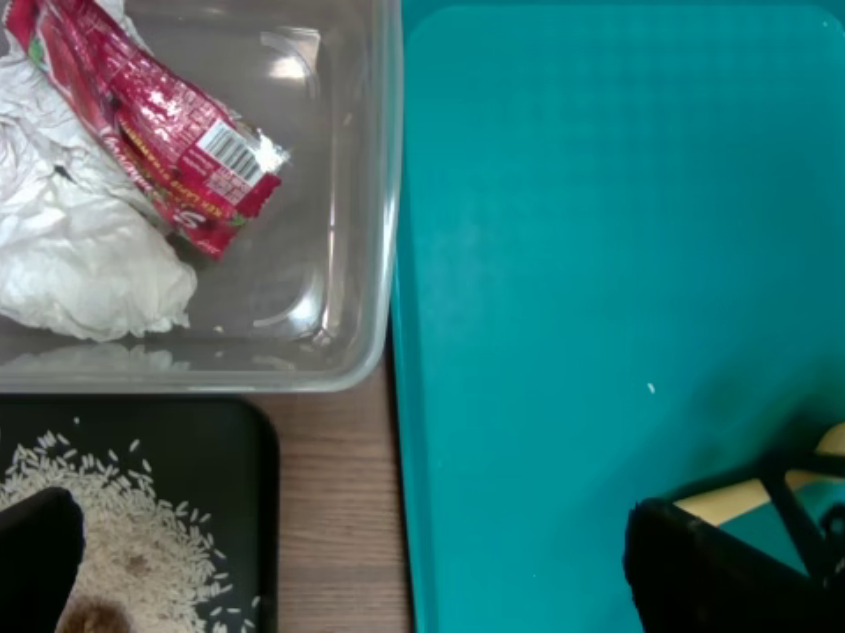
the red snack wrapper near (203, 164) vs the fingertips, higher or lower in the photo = Higher.
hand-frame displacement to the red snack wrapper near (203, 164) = 7 cm left; 2 cm up; 20 cm forward.
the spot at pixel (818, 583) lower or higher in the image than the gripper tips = Lower.
